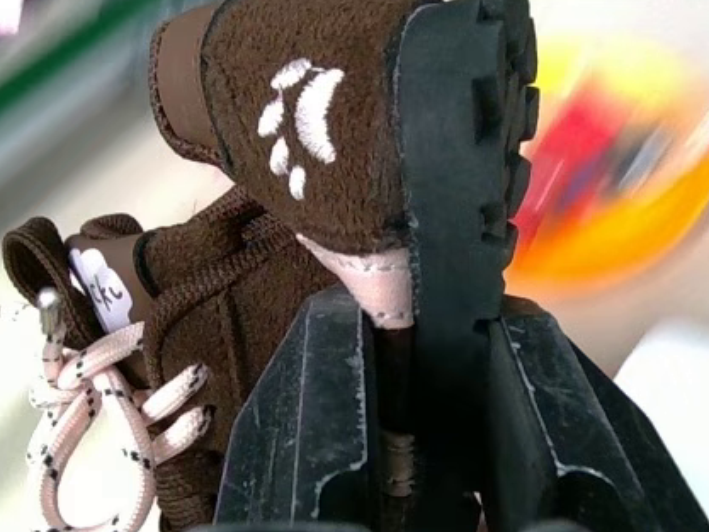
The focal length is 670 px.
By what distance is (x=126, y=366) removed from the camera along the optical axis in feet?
0.47

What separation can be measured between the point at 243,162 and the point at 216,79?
0.040 ft

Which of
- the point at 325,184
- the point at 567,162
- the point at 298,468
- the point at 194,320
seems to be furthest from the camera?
the point at 567,162

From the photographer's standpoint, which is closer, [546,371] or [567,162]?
[546,371]

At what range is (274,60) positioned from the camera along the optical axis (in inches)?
3.39

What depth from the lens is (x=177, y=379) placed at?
13.5 centimetres

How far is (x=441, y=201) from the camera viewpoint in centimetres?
7.8

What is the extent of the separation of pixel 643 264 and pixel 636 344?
0.154 ft

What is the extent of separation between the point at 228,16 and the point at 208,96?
0.01 meters

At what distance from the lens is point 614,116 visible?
37.8 centimetres

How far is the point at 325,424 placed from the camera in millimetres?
64

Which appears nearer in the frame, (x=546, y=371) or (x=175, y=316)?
(x=546, y=371)

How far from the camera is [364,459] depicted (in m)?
0.06

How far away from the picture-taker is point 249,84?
8.8 centimetres

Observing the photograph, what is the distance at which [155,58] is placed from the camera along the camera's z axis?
4.28 inches

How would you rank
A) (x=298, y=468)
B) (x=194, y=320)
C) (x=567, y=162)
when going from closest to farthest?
(x=298, y=468) < (x=194, y=320) < (x=567, y=162)

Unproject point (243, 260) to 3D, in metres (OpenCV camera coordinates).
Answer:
(-0.021, -0.001, 0.128)

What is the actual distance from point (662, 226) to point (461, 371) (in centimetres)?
30.7

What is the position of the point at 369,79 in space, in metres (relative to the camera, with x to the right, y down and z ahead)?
(0.002, -0.022, 0.079)

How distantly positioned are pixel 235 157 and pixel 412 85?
0.03 meters

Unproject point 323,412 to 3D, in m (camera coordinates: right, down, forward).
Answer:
(-0.003, 0.014, 0.066)

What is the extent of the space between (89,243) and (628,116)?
33.6 centimetres

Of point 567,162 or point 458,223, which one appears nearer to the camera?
point 458,223
